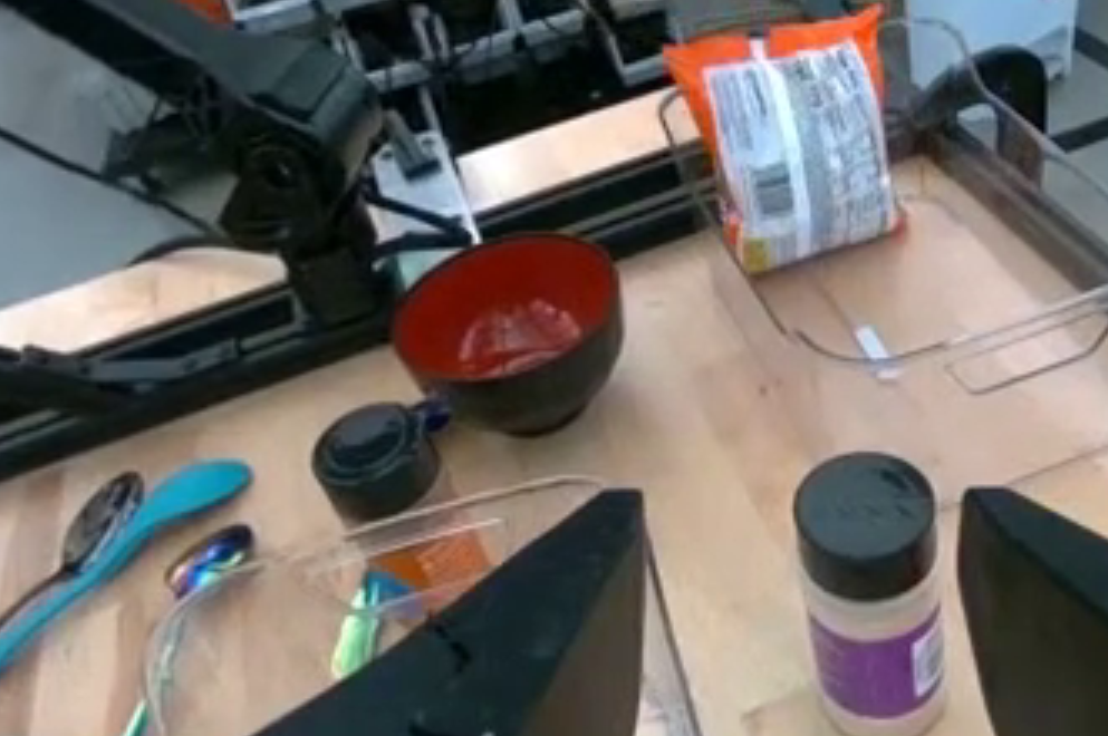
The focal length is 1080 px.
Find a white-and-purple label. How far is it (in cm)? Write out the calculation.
Pixel: (878, 674)
Edge pixels: (817, 670), (940, 660)
Span in the image = √((940 − 817)² + (670 − 660)²) = 123 px
Actual span ≈ 4.2 cm
Depth = focal length × actual span / span in the image = 1080 × 4.2 / 123 = 36.9 cm
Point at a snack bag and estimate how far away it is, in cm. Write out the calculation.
Pixel: (781, 88)
Edge pixels: (771, 30), (831, 250)
Span in the image = √((831 − 771)² + (250 − 30)²) = 228 px
Actual span ≈ 12.2 cm
Depth = focal length × actual span / span in the image = 1080 × 12.2 / 228 = 57.8 cm
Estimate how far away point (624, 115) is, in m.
0.779
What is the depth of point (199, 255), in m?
0.727
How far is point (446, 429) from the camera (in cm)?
56.1
